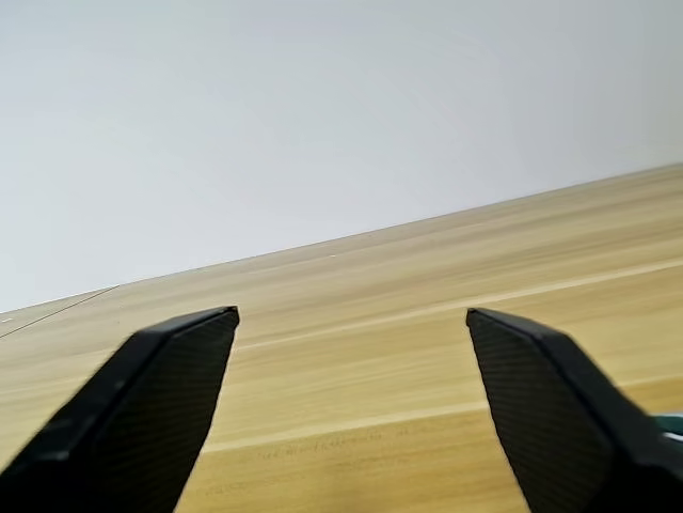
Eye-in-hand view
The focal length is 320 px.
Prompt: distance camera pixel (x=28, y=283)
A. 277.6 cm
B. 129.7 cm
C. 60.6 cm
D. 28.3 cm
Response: C

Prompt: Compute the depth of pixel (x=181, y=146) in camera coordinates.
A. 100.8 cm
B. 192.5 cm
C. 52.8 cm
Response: C

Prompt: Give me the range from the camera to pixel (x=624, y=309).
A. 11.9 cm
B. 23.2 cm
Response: B

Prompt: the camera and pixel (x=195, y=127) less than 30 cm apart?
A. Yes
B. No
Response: B

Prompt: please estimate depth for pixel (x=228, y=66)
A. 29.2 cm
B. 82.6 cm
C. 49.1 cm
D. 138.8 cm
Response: C

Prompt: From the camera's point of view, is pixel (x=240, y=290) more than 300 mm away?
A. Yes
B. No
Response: A

